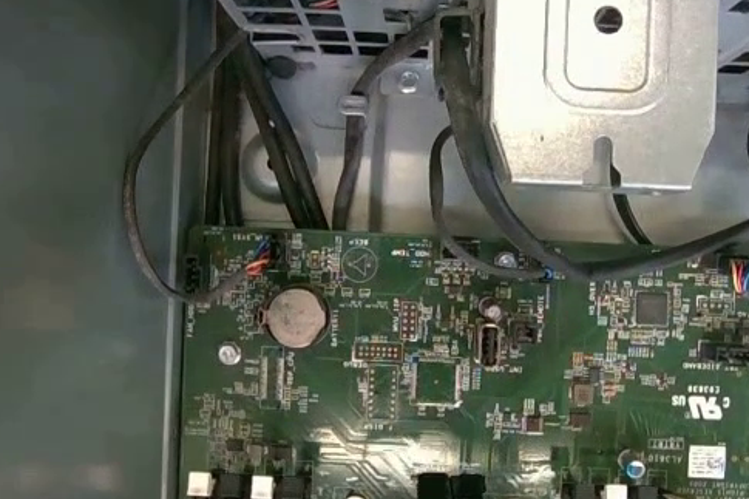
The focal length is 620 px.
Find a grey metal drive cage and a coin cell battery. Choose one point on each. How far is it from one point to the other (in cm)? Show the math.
Grey metal drive cage: at (606, 40), depth ~ 13.0 cm
Coin cell battery: at (297, 315), depth ~ 20.7 cm
Offset in the image plane ~ 10.4 cm
Depth offset = 20.7 - 13.0 = 7.7 cm
Total distance = sqrt(offset in the image plane**2 + depth offset**2) = sqrt(10.4**2 + 7.7**2) = 12.9 cm
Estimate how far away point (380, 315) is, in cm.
21.3
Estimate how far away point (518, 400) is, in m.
0.213
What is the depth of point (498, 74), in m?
0.130
